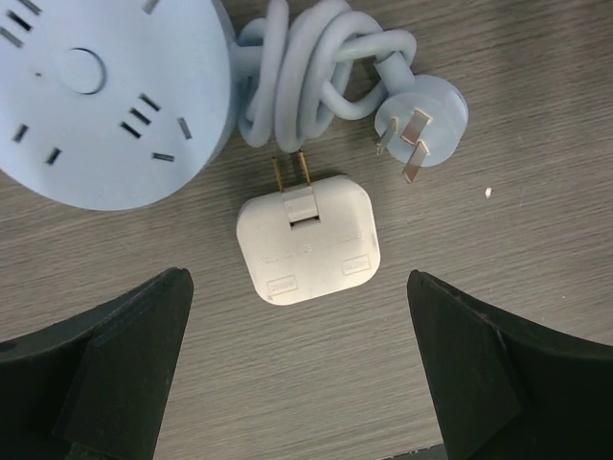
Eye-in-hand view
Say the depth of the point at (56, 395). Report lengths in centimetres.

Somewhere near 6.7 centimetres.

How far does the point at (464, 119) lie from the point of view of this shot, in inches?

Estimated at 6.0 inches.

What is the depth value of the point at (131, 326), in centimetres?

Estimated at 9.6 centimetres.

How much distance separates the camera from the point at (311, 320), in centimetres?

21.7 centimetres, roughly.

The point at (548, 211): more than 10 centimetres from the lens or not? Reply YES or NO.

YES

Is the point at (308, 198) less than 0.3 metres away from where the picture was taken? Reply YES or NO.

YES

